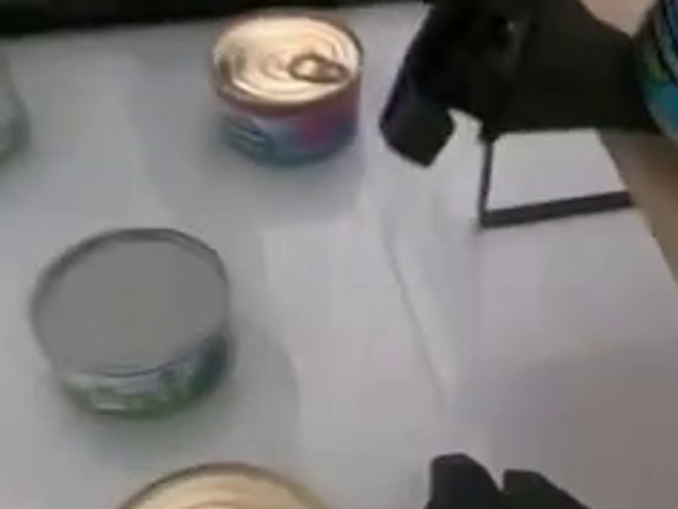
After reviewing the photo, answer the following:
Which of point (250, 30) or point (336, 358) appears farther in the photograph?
point (250, 30)

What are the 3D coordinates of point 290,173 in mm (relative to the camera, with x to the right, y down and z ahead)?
(-26, -44, 525)

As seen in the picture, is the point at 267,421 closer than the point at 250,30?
Yes

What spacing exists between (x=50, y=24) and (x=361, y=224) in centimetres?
27.1

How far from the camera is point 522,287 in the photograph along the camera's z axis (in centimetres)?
45.7

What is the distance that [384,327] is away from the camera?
0.44m

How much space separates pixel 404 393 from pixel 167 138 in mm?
226

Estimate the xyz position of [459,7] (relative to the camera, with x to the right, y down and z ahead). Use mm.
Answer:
(32, -64, 249)

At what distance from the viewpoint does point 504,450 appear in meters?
0.39

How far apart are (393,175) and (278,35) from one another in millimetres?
105

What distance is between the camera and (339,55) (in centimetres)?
53.0

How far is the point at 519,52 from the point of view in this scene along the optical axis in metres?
0.27

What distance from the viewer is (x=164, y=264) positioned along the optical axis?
0.43 metres

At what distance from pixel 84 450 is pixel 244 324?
3.69 inches

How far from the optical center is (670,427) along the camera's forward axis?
1.294 ft

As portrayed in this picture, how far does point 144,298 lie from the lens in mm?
417

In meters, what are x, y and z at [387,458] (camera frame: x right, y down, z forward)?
(0.021, 0.087, 0.390)

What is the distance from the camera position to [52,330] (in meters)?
0.41

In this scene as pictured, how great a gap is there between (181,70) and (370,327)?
24.3 cm

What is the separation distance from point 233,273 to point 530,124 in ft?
0.75
